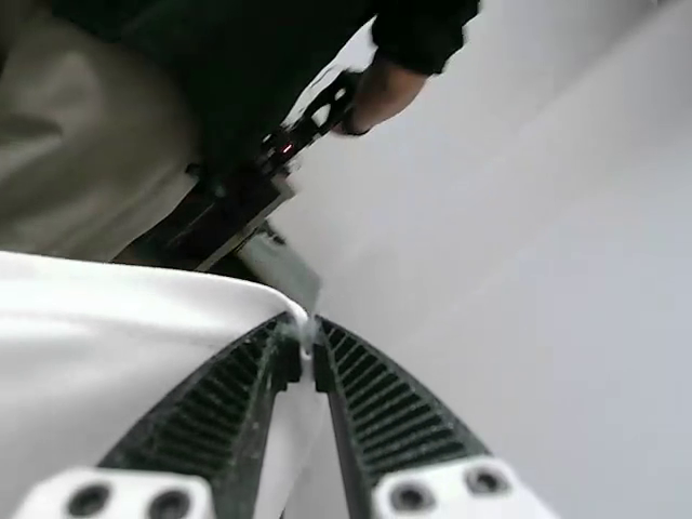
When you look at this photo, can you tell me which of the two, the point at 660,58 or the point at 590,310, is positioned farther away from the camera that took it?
the point at 660,58

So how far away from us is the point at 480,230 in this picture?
4.9 feet

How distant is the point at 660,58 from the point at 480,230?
2.8 feet

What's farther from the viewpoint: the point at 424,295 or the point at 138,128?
the point at 424,295

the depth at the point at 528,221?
4.6 feet

